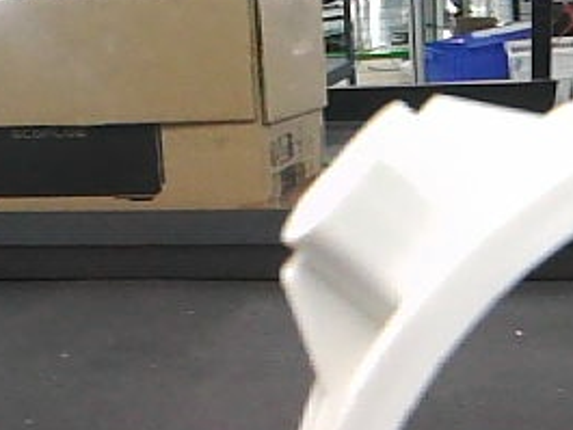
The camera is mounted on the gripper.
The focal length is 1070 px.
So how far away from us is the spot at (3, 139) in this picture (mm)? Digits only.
1102

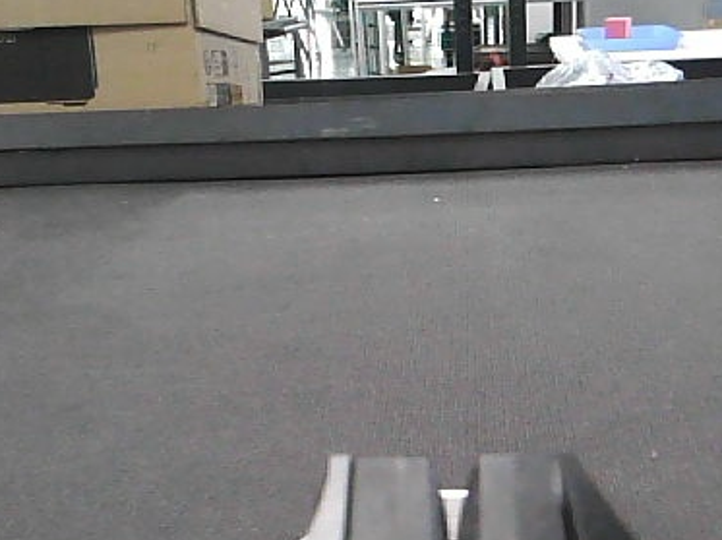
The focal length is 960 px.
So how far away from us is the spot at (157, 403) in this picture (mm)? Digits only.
542

